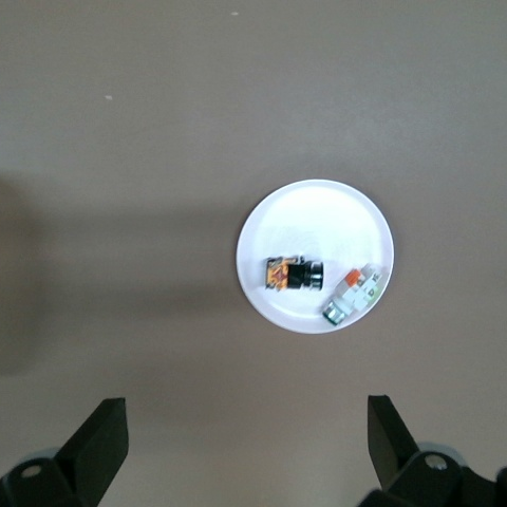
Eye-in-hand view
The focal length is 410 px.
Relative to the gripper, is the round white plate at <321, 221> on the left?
nope
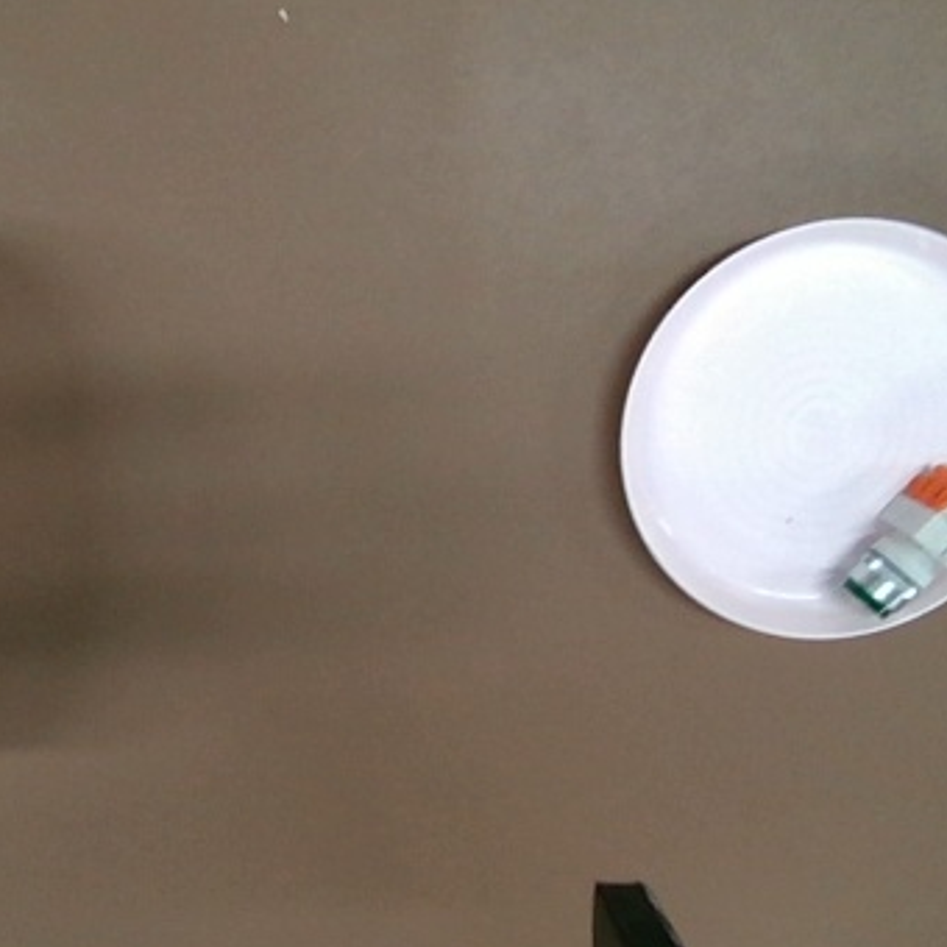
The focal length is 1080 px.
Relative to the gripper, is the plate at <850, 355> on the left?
nope
